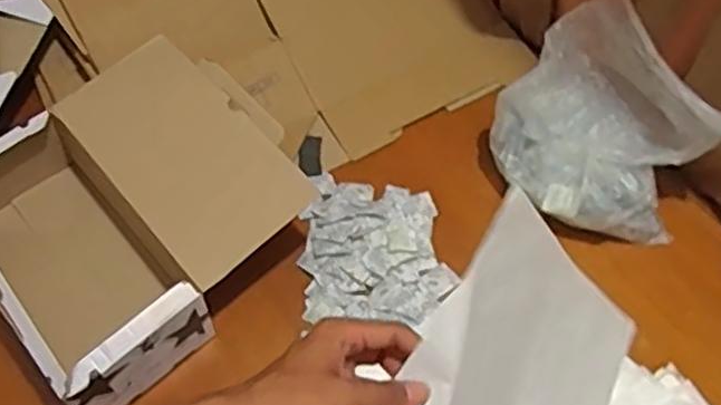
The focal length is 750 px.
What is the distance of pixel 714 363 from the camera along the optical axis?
75.2 cm

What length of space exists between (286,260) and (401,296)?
0.415ft

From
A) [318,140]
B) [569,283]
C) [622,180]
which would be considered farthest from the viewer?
[318,140]

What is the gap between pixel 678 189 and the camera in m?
0.848

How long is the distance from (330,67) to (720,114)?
16.47 inches

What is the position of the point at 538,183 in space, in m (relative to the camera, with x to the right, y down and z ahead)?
(0.183, -0.021, 0.797)

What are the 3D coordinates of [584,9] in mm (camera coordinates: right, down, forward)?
(227, -198, 779)

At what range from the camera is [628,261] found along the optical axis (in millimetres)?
798

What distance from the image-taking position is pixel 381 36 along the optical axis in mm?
933

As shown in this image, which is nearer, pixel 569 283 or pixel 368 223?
pixel 569 283

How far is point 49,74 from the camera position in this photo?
3.012ft

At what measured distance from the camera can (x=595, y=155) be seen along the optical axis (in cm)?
77.8

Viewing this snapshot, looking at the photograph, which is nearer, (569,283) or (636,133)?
(569,283)

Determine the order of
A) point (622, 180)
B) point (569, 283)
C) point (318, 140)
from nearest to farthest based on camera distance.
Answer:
point (569, 283), point (622, 180), point (318, 140)

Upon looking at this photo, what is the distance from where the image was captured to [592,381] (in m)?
0.606

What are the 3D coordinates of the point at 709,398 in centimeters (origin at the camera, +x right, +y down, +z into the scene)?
(31.8, 17.9, 73.1)

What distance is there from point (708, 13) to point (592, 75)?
0.445 feet

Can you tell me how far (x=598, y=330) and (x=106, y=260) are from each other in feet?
1.677

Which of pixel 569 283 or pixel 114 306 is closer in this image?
pixel 569 283

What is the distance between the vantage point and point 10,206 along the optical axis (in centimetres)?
82.3

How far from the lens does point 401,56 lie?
0.923m

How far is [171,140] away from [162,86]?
2.35 inches

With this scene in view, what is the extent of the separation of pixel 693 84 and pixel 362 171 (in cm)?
34.6
